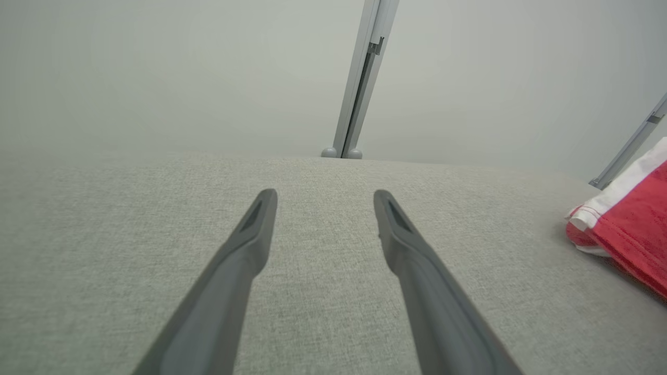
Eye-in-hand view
Work out which of the point at 73,300 and the point at 250,61 is closer to the camera.
=> point at 73,300
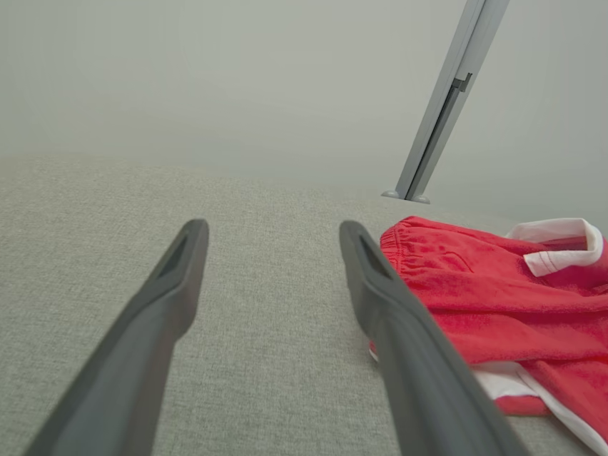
Work out which of the point at 386,288 and the point at 355,108 is closer to the camera.
=> point at 386,288
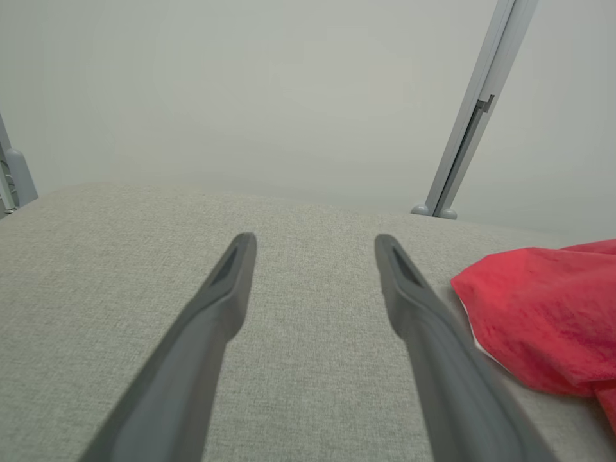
Work out which of the garment at 609,308 and the point at 23,197 is closer to the camera.
=> garment at 609,308
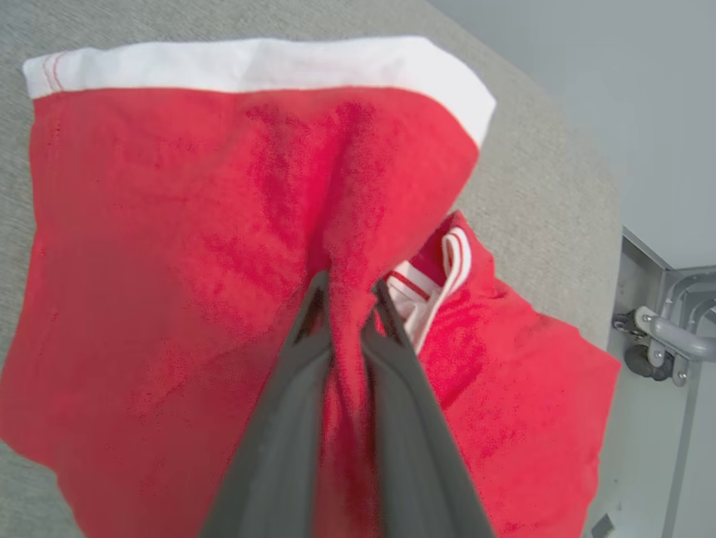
Work out which of the point at 589,167 and the point at 41,318 is closer to the camera.
=> point at 41,318
